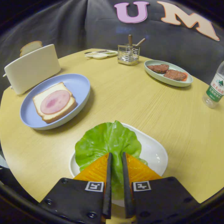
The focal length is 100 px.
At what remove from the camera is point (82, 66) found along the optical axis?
0.420 meters

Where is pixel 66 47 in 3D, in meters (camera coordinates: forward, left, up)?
(0.668, 0.426, 0.669)

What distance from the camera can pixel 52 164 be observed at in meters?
0.151

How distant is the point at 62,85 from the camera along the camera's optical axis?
10.58 inches

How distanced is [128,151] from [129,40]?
1.303ft

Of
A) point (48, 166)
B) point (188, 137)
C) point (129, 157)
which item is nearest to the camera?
point (129, 157)

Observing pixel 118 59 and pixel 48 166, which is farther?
pixel 118 59

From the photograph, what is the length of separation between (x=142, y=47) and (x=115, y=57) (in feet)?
0.794

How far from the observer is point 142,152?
0.540ft

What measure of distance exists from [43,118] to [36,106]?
2.36 inches

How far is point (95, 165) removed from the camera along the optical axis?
0.107 meters

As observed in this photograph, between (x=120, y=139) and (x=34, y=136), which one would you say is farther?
(x=34, y=136)

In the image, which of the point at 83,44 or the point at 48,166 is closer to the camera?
the point at 48,166

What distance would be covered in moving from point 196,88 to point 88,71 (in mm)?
452

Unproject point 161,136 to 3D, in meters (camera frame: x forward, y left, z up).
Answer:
(0.193, -0.104, -0.059)

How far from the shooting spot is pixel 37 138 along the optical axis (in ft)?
0.622

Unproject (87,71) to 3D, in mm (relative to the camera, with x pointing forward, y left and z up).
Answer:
(379, 101, 186)

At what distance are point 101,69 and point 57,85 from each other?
0.201 meters

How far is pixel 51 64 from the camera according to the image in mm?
321

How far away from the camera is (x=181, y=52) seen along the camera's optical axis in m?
0.389

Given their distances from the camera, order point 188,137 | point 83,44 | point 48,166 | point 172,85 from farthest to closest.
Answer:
point 83,44 → point 172,85 → point 188,137 → point 48,166

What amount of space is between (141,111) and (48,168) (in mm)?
259

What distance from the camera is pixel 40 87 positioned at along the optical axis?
27.0 centimetres
